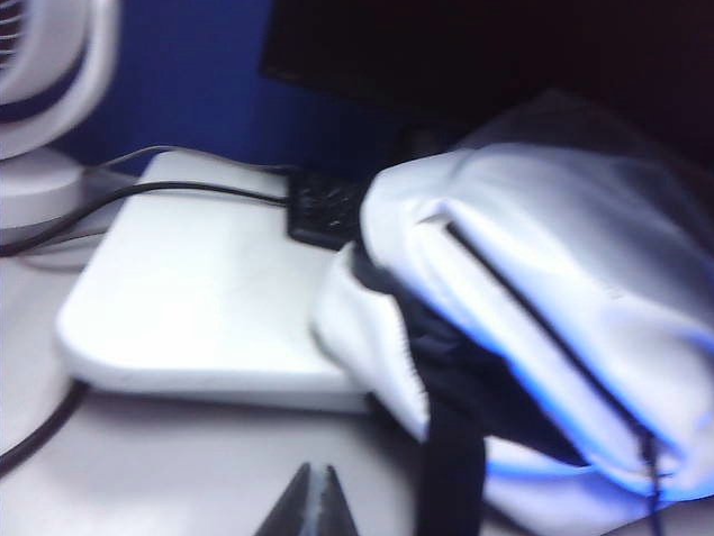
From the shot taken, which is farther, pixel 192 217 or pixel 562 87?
pixel 562 87

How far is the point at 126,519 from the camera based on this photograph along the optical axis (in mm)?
261

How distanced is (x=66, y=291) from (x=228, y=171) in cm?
27.2

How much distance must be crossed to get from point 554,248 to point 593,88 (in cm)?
36.4

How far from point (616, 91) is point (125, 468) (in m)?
0.618

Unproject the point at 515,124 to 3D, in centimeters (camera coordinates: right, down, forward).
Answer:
(16.7, -15.2, 53.6)

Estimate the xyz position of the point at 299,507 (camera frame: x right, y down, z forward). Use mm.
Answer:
(-10, 40, 87)

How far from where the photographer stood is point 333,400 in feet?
1.109

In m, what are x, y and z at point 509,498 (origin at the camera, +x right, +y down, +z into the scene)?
(0.086, 0.129, 0.285)

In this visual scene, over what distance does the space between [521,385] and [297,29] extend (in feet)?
1.350

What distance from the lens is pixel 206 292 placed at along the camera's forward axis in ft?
1.224

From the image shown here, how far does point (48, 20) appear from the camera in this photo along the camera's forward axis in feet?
1.255

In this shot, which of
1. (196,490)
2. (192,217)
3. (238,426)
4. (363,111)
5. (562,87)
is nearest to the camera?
(196,490)

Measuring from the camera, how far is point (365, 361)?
301mm

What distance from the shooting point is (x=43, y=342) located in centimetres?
36.2

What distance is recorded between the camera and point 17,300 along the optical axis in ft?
1.291

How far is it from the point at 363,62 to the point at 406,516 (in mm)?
439

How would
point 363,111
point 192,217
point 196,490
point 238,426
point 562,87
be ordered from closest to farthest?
point 196,490, point 238,426, point 192,217, point 562,87, point 363,111

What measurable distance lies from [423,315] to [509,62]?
37.9 centimetres

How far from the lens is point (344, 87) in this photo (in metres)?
0.556

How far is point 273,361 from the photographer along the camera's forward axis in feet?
1.056

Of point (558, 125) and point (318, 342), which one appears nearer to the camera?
point (318, 342)
